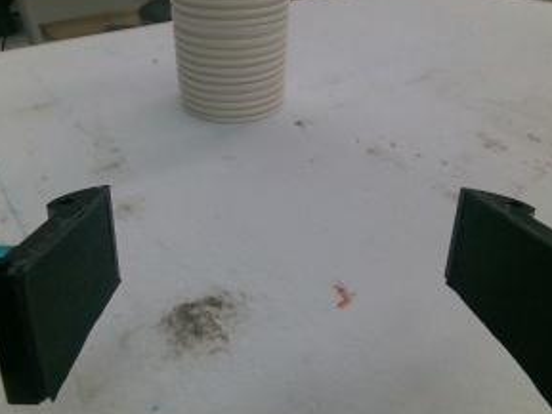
Let me know the depth of the dark stain at (201, 321). Report lengths in inches. Just the number.

5.9

Compare the depth of the spot at (203, 10) and the spot at (88, 397). Which is farther?

spot at (203, 10)

how far is it the dark stain at (201, 321) to the spot at (33, 163)
Report lengths in inches. Just the number.

5.8

Let me know the depth of the spot at (90, 378). Report lengths in inches. Just the number.

5.1

Q: distance between the spot at (369, 52) and the spot at (88, 397), in inches? Just the number.

14.1

Can you tell how far the spot at (390, 27) is from the camera, in inches? Just the number.

17.8

